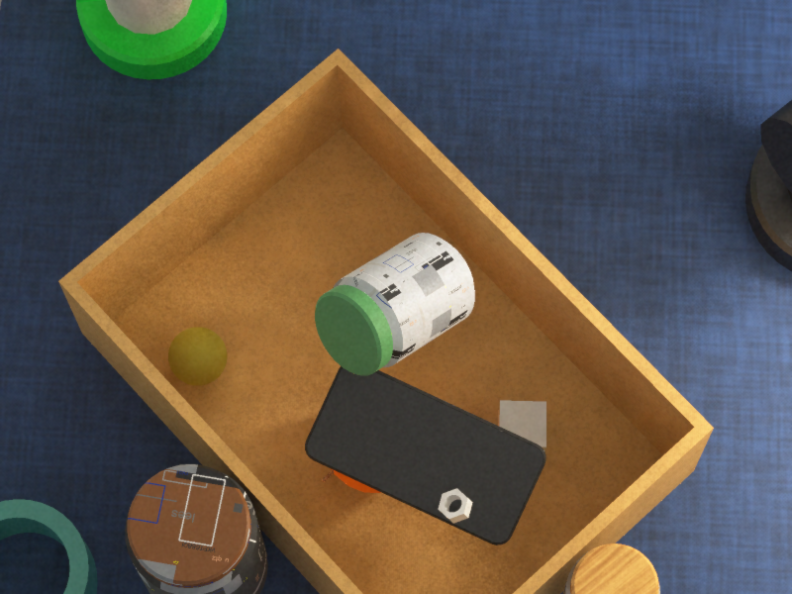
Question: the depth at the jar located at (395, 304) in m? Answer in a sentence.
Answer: The depth is 1.57 m.

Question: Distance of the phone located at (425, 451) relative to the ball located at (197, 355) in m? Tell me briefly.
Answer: 0.19 m or so.

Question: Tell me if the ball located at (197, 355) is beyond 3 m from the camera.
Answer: No.

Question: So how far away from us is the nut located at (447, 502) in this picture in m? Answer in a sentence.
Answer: It's 1.60 m away.

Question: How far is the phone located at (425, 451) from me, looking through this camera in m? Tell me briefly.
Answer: Looks like 1.60 m.

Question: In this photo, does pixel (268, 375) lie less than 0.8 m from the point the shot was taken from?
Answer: No.

